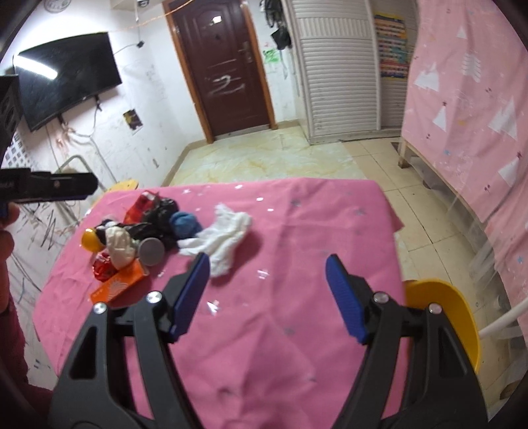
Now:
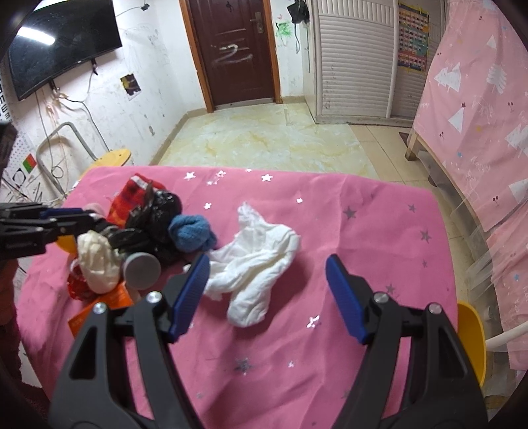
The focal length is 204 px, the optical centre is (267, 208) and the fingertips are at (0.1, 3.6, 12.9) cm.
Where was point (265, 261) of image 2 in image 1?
[228, 233]
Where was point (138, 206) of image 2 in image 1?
[149, 209]
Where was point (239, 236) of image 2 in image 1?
[214, 222]
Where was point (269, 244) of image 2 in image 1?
[233, 224]
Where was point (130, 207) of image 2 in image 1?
[142, 211]
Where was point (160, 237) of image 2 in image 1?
[164, 227]
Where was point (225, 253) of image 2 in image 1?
[205, 233]
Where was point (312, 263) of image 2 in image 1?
[263, 236]
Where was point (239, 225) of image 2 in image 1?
[215, 216]
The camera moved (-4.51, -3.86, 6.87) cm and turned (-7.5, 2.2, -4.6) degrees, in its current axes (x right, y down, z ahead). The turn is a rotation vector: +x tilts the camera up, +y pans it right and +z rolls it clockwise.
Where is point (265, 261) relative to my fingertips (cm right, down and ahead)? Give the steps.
In image 1: (228, 233)
Lens distortion: small
With the camera's turn undone = (228, 233) rotated by (7.5, -2.2, 4.6) degrees = (219, 203)
Parallax in y = 203 − 261 = -58 px
Pixels from centre = 203 − 208 = -5 px
Depth = (focal length × move down − pixels from centre × move ahead) / parallax = (204 × (-3.86) − (-5) × 6.87) / (-58) = (-787.44 − (-34.35)) / (-58) = -753.09 / (-58) = 13.0 cm
Right of the camera = (x − centre x) × depth / focal length = (265 − 267) × 13.0 / 204 = -0.1 cm
Down from the camera = (y − centre y) × depth / focal length = (261 − 208) × 13.0 / 204 = 3.4 cm
From the fingertips = (right, down, depth) − fingertips = (-0.1, 3.4, 13.0) − (0.1, 3.6, 12.9) = (-0.2, -0.2, 0.1) cm
Between the fingers? yes
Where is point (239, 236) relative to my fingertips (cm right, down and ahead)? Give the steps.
In image 1: (214, 222)
Lens distortion: small
With the camera's turn undone = (214, 222) rotated by (7.5, -2.2, 4.6) degrees = (206, 191)
Parallax in y = 191 − 236 = -45 px
Pixels from centre = 191 − 208 = -17 px
Depth = (focal length × move down − pixels from centre × move ahead) / parallax = (204 × (-3.86) − (-17) × 6.87) / (-45) = (-787.44 − (-116.79)) / (-45) = -670.65 / (-45) = 14.9 cm
Right of the camera = (x − centre x) × depth / focal length = (239 − 267) × 14.9 / 204 = -2.0 cm
Down from the camera = (y − centre y) × depth / focal length = (236 − 208) × 14.9 / 204 = 2.0 cm
From the fingertips = (right, down, depth) − fingertips = (-2.0, 2.0, 14.9) − (0.1, 3.6, 12.9) = (-2.1, -1.6, 2.0) cm
Between the fingers? no
